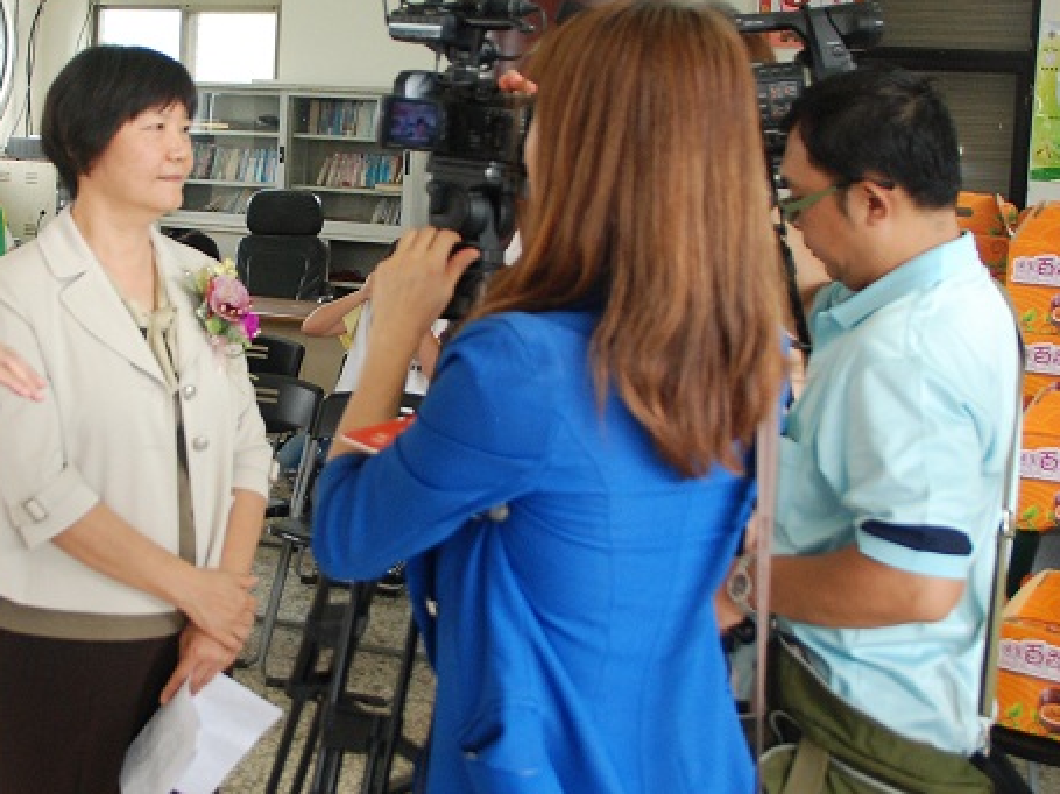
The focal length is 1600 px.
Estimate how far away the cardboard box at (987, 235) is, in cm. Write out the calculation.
Opposite edges: (998, 194), (998, 280)
Physical span ≈ 22.3 cm
Apparent span = 280 − 194 = 86 px
Depth = focal length × physical span ÷ apparent span = 1600 × 22.3 ÷ 86 = 414.9 cm
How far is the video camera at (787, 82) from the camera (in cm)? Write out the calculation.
Opposite edges: (774, 11), (774, 183)
Physical span ≈ 22.1 cm
Apparent span = 183 − 11 = 172 px
Depth = focal length × physical span ÷ apparent span = 1600 × 22.1 ÷ 172 = 205.6 cm
